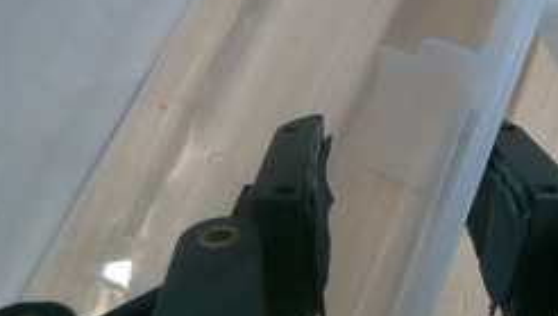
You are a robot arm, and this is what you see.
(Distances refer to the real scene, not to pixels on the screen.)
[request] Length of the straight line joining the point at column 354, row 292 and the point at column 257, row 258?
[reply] About 0.105 m apart.
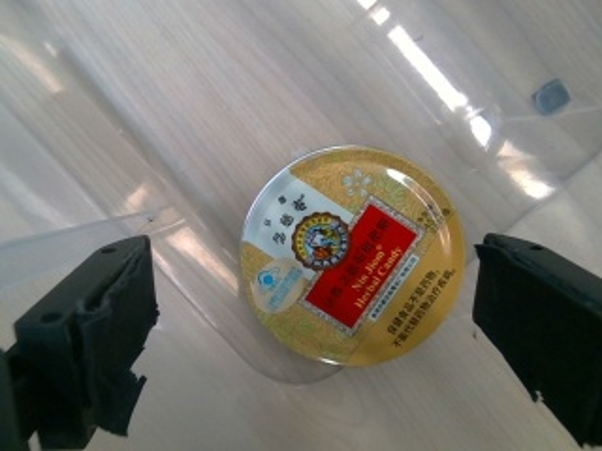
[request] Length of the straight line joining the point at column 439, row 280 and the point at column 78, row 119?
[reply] About 0.137 m apart.
